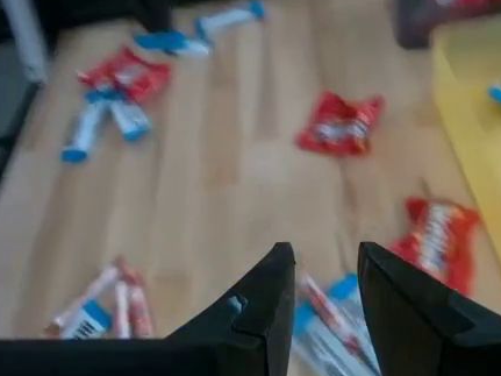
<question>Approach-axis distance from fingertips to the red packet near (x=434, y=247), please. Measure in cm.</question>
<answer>16.8 cm</answer>
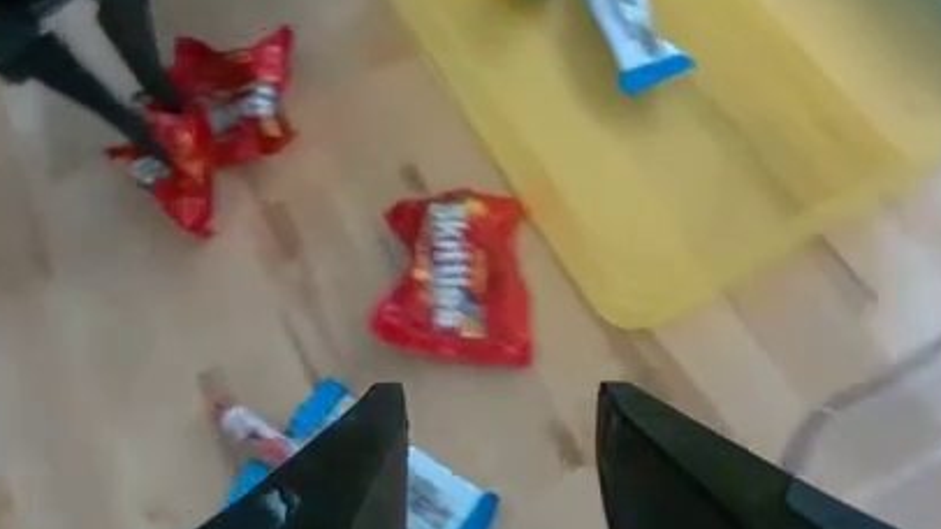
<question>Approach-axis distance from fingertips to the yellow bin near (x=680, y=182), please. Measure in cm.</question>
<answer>25.2 cm</answer>
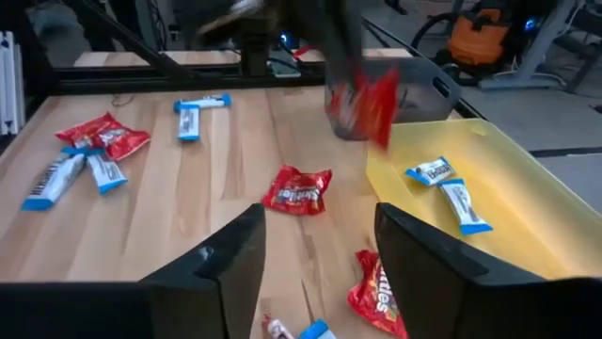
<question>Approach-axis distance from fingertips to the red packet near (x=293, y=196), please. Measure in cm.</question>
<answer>24.2 cm</answer>
